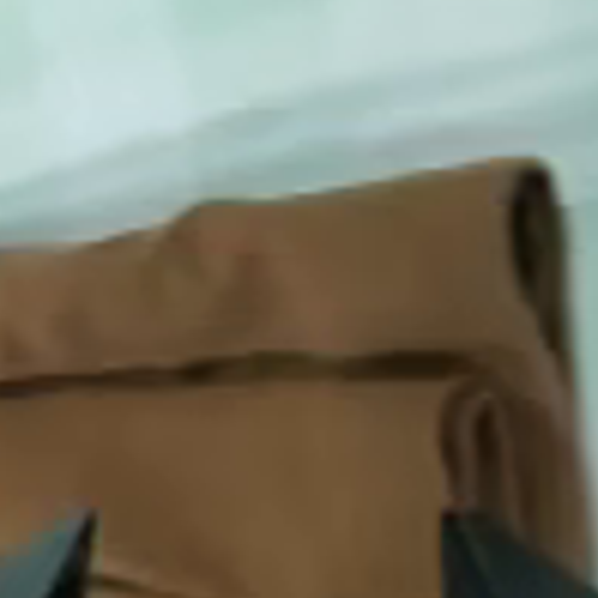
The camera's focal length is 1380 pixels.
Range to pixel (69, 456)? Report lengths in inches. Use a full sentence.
Pixel (69, 456) lies at roughly 11.1 in from the camera.
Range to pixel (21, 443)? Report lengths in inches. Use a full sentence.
Pixel (21, 443) lies at roughly 11.5 in from the camera.
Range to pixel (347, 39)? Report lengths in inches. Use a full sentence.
Pixel (347, 39) lies at roughly 9.6 in from the camera.
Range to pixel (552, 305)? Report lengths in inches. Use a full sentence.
Pixel (552, 305) lies at roughly 9.0 in from the camera.
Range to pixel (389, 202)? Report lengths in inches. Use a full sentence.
Pixel (389, 202) lies at roughly 9.4 in from the camera.
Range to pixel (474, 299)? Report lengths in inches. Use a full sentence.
Pixel (474, 299) lies at roughly 9.0 in from the camera.
